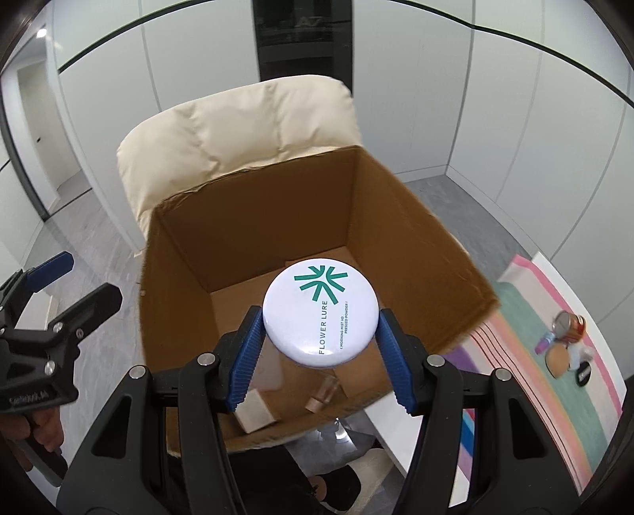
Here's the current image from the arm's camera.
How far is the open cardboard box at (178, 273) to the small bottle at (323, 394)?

257 mm

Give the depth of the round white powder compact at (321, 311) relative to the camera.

102 mm

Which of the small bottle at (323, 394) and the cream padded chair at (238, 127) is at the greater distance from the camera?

The cream padded chair

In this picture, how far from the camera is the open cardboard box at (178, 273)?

288 mm

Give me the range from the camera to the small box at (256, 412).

245 mm

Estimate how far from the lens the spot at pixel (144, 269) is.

193 mm

